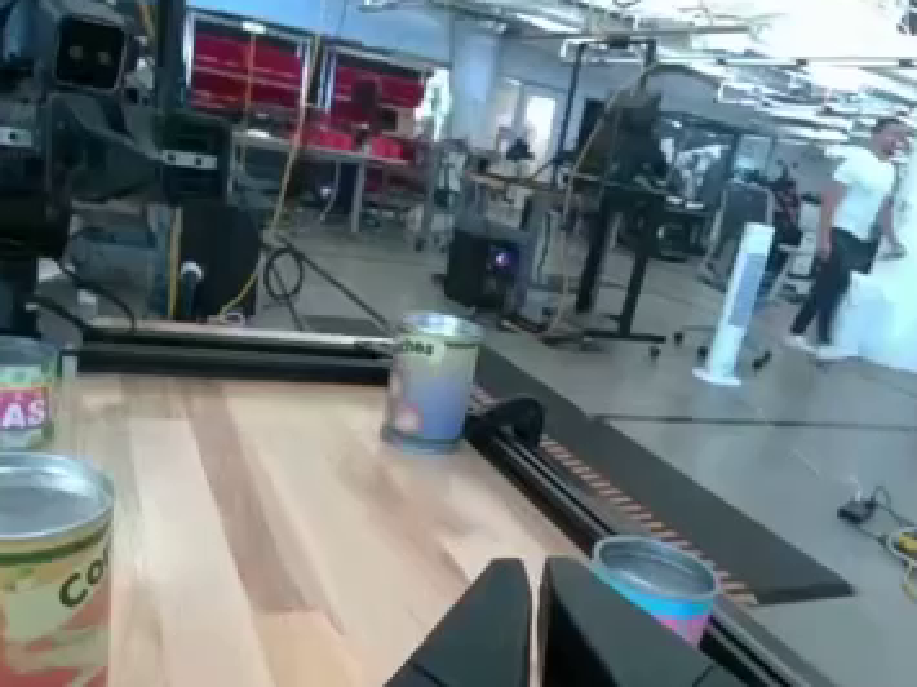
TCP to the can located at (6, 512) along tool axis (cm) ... 15.2
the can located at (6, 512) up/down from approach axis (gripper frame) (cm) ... down 5.7
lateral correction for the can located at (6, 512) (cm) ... left 15.6
